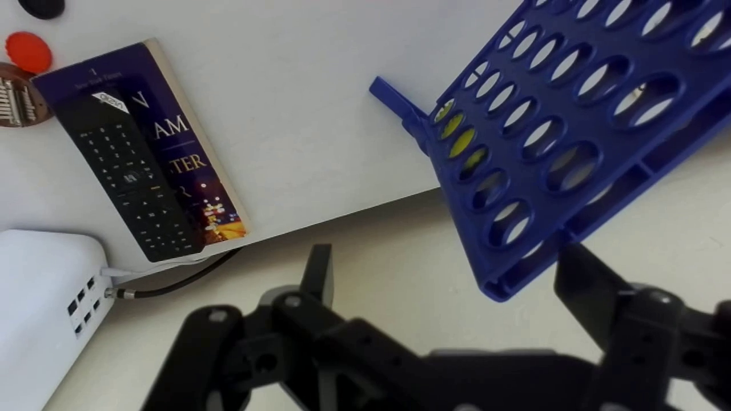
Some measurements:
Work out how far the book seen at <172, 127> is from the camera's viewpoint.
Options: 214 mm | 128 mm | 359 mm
359 mm
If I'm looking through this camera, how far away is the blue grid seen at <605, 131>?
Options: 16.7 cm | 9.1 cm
16.7 cm
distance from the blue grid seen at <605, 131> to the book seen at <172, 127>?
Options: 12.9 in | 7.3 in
12.9 in
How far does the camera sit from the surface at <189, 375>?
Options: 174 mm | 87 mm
87 mm
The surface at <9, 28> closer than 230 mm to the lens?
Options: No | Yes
No
